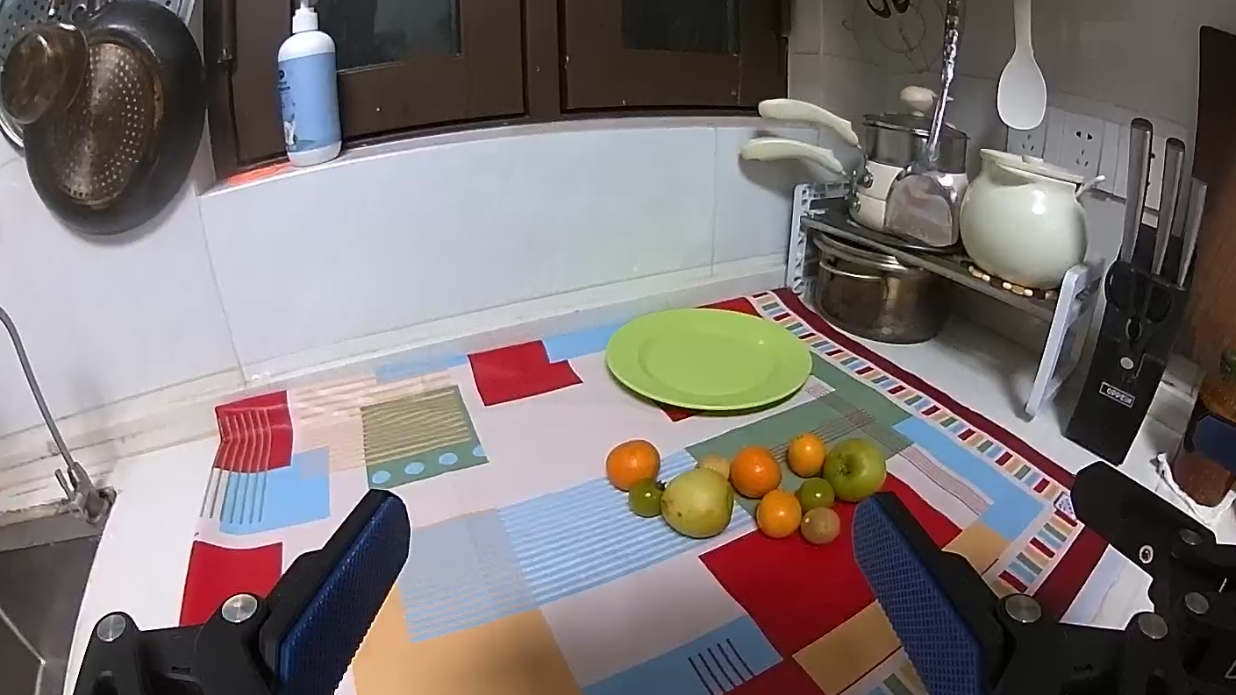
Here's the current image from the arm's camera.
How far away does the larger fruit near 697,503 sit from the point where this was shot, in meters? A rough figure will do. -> It's roughly 0.35m from the lens.
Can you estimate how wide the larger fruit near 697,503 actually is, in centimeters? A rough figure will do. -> Approximately 5cm.
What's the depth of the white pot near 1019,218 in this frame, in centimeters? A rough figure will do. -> 42cm.
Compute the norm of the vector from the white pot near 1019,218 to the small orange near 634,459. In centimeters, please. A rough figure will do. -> My estimate is 43cm.
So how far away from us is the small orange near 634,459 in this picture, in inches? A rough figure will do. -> I'd say 16in.
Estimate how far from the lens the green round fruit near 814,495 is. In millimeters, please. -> 366mm from the camera.
